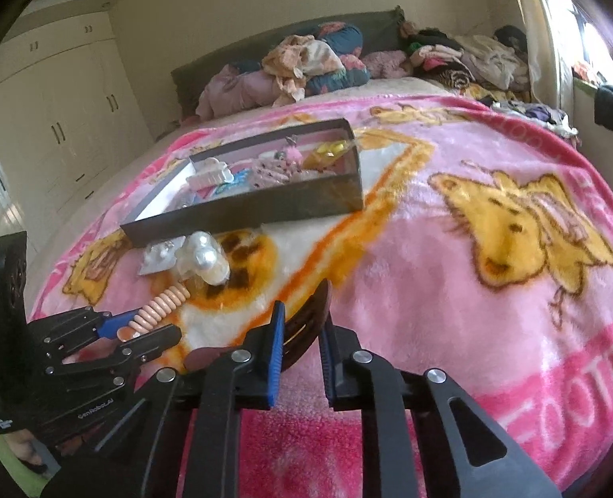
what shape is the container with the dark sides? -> It's a shallow rectangular box with an open top.
Check: the spot at pixel (374, 159) nearer than 70 cm to camera? (yes/no) -> Yes.
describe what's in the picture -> A black gripper reaches over a bed with a pink cartoon-print blanket, where a box of small items and a few loose objects sit, with clothes and bedding piled at the back.
I want to know how far the spot @ (305, 326) is from the camera. Measure in centimetres. -> 10.9 cm.
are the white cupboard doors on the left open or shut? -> mostly shut
